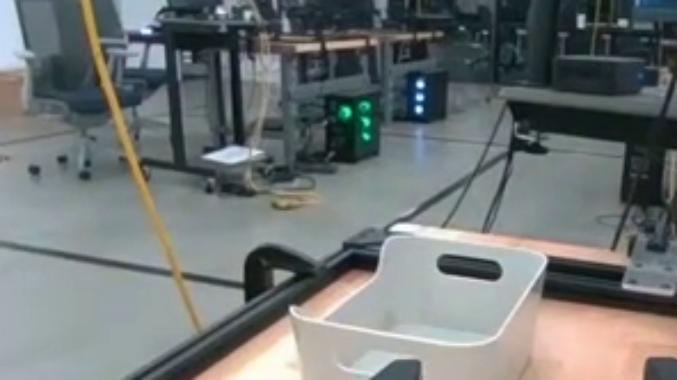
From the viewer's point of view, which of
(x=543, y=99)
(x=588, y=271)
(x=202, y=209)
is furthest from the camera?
(x=202, y=209)

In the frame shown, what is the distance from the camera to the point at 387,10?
19.224 ft

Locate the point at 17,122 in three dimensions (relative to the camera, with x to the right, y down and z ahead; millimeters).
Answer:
(-2365, -482, 6136)

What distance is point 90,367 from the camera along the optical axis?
7.987 feet

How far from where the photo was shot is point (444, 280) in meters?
0.622

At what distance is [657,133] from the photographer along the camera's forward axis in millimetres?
1014

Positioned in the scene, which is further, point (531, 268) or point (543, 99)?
point (543, 99)

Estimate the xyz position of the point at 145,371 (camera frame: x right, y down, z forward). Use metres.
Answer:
(-0.136, 0.131, 0.549)

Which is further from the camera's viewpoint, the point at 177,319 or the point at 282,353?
the point at 177,319

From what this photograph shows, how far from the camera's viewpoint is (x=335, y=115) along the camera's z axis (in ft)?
16.839

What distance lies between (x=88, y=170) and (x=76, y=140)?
893 mm

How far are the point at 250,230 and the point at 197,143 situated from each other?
57.88 inches

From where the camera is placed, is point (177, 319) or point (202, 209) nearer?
point (177, 319)

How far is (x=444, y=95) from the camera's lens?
19.094 feet

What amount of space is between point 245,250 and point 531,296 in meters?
2.984

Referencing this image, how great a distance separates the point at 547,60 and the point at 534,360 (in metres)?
0.733

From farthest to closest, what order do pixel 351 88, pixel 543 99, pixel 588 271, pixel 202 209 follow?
pixel 351 88 → pixel 202 209 → pixel 543 99 → pixel 588 271

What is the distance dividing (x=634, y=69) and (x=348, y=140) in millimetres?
4095

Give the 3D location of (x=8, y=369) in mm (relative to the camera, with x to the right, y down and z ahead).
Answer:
(-1005, 561, 2444)

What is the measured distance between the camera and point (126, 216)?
4.050 m

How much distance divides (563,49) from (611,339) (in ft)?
2.333

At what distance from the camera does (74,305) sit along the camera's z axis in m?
2.919

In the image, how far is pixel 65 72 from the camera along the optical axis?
467.3cm
